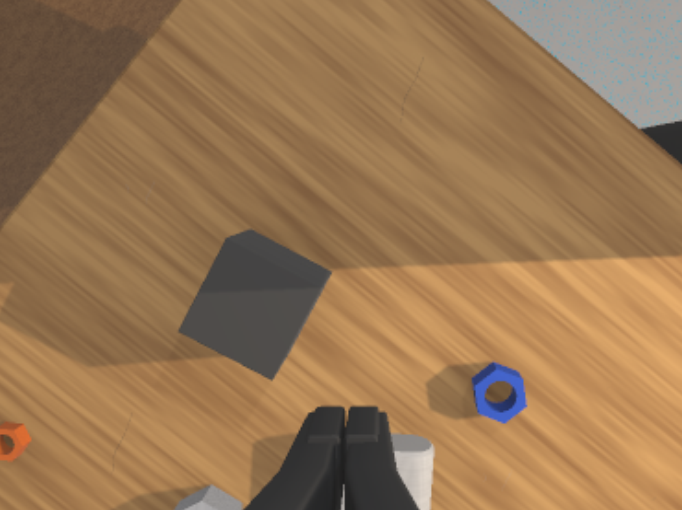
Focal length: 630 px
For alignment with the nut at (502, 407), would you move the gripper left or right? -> right
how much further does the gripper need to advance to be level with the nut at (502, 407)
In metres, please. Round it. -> ~0.10m
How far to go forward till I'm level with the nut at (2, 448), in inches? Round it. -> ~4in
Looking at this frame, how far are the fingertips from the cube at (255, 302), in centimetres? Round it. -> ~8cm
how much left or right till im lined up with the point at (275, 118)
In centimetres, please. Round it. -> left: 3cm
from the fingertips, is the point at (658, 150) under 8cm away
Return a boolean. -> false
